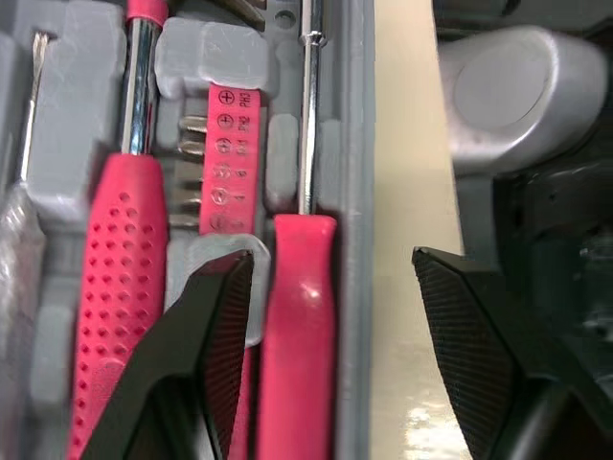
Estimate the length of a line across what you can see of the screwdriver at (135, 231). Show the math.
Physical size ≈ 2.1 cm
Edge pixels: (88, 227), (167, 235)
Size in the image = √((167 - 88)² + (235 - 227)²) = 79 px
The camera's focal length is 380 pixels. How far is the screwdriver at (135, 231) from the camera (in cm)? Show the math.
Distance = focal length · physical size / size in the image = 380 · 2.1 / 79 = 10.1 cm
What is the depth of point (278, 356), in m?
0.11
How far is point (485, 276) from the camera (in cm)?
7.5
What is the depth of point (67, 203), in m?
0.11
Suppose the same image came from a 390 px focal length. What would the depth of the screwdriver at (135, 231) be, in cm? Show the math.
Distance = focal length · physical size / size in the image = 390 · 2.1 / 79 = 10.4 cm
